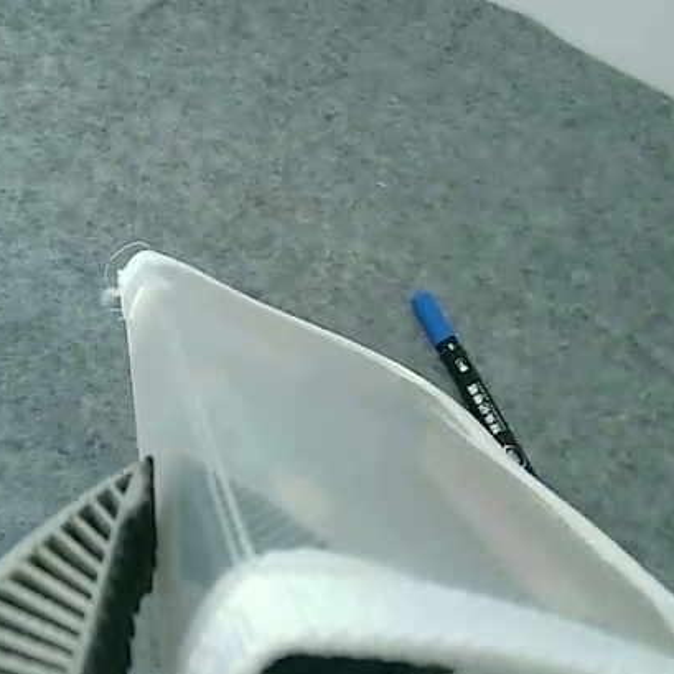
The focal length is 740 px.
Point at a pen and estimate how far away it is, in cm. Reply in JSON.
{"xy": [475, 394], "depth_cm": 33.4}
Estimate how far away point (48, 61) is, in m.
0.388
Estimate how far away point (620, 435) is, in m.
0.342
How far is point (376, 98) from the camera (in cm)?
40.2
